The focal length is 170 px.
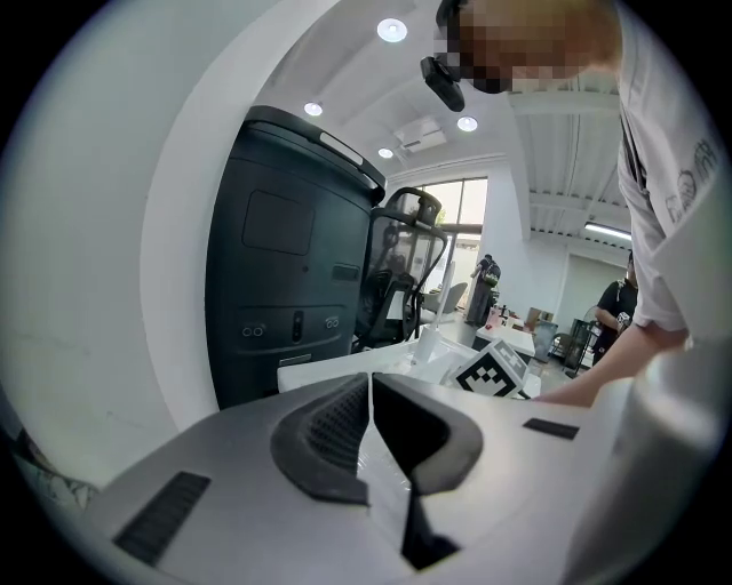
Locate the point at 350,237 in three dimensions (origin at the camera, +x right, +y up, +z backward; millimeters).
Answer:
(-44, 157, -498)

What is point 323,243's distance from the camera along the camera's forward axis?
0.43m

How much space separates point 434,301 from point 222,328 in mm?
1201

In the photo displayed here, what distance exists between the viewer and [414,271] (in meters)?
0.91

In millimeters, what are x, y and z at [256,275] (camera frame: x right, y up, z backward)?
(-233, 30, -334)

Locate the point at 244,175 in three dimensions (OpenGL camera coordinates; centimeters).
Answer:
(-24.3, 23.1, -26.6)

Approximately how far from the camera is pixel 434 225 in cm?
80.0

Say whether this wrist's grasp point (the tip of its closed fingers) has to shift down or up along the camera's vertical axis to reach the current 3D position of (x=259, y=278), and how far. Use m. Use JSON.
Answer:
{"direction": "up", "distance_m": 0.079}

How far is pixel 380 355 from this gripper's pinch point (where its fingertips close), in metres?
0.39

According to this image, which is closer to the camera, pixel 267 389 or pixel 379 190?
pixel 267 389

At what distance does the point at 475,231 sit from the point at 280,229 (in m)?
5.10

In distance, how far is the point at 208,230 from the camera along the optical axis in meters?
0.20

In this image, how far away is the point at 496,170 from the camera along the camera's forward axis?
3355mm

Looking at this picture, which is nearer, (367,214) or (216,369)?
(216,369)

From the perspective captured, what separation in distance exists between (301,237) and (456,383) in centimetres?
40.9

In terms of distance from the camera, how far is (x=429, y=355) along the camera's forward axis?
0.53 meters

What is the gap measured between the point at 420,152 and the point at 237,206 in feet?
20.48

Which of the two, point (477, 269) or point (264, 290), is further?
point (477, 269)

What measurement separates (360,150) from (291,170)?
20.652ft

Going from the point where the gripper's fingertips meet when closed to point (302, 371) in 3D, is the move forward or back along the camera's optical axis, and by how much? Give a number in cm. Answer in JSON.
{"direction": "forward", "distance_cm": 21.7}

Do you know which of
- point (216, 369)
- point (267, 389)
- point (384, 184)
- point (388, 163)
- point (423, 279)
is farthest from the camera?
point (388, 163)

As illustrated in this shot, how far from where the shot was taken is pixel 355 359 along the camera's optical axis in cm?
42.1

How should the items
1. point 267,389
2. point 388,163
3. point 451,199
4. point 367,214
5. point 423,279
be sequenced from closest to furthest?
point 267,389 → point 367,214 → point 423,279 → point 451,199 → point 388,163

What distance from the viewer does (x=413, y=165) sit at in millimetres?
4686

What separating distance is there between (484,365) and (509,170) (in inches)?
219.89

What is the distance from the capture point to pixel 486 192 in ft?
11.99

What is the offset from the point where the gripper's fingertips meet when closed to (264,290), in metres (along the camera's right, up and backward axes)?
(-0.232, 0.051, -0.243)
